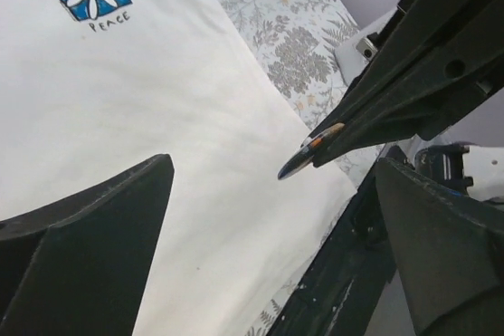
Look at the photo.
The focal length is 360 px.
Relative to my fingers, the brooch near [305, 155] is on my right.
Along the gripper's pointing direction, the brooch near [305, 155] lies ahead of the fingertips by 2.1 centimeters.
